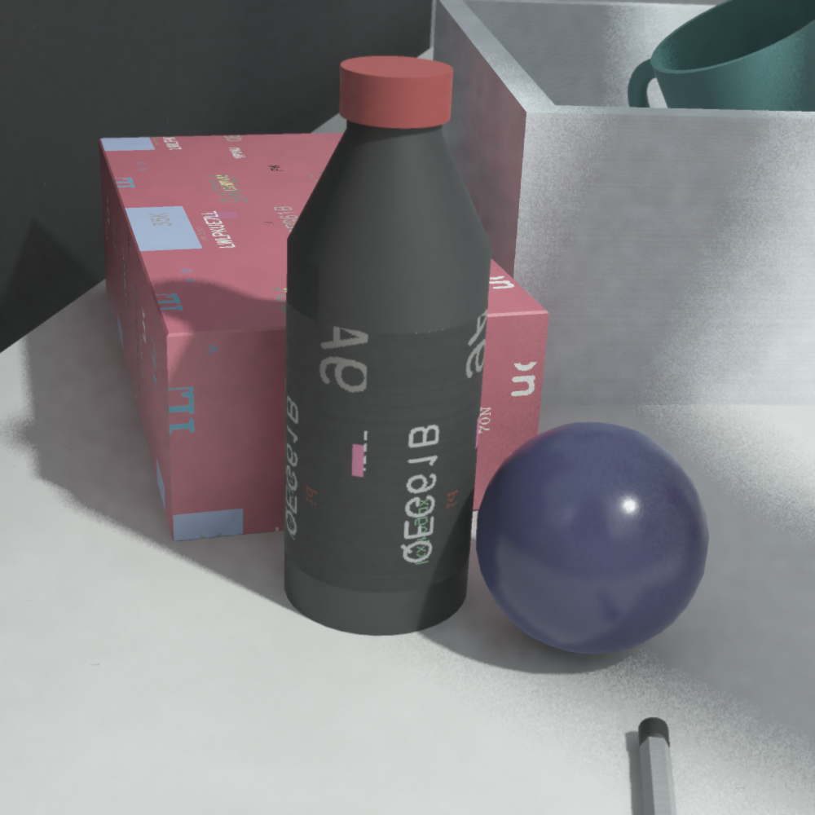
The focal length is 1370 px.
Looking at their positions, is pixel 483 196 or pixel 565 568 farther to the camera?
pixel 483 196

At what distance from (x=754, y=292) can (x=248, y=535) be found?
0.232m

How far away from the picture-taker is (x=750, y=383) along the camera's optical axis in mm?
567

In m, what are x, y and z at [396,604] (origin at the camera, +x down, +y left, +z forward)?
(0.058, 0.003, 0.401)

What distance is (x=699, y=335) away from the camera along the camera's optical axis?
21.90 inches

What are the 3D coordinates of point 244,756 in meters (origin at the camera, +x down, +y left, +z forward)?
(0.090, 0.042, 0.352)

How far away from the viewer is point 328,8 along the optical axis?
1146mm

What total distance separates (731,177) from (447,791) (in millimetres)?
287

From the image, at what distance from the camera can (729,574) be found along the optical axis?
1.462ft

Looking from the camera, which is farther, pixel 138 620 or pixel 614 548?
pixel 138 620

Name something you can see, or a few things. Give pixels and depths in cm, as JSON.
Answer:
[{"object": "ball", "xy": [592, 538], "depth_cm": 36.4}]

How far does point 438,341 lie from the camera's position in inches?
14.57

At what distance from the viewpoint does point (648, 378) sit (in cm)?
56.2

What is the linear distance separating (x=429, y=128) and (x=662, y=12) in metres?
0.471

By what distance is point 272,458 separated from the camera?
44.6cm

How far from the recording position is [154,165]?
596 mm

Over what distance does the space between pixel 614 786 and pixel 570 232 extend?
9.73 inches

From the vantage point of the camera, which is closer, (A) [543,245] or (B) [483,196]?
(A) [543,245]
